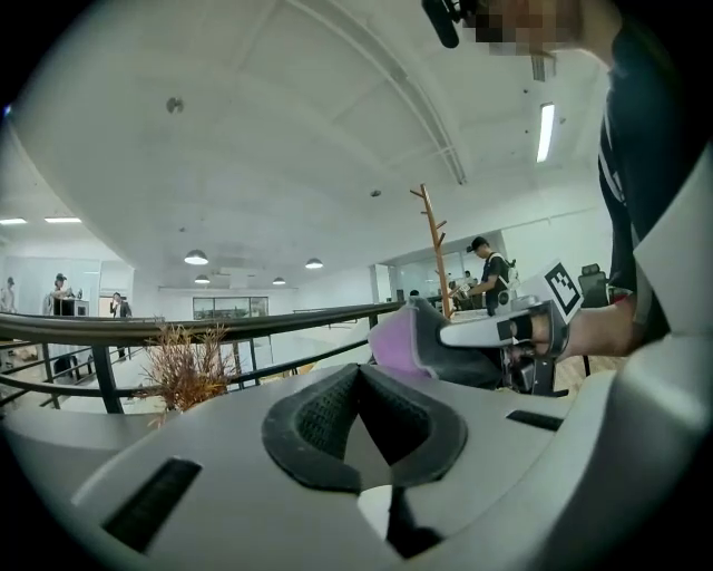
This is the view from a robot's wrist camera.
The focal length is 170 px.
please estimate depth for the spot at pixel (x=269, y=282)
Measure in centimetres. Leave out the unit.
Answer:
673.7
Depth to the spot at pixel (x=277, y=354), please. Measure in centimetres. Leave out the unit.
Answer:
731.5
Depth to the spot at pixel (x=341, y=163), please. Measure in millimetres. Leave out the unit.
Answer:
2793
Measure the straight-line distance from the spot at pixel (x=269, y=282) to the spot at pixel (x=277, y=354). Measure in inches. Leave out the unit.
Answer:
137.4
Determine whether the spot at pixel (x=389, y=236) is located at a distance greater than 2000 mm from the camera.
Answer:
yes
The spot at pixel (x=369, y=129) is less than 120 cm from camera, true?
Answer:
no
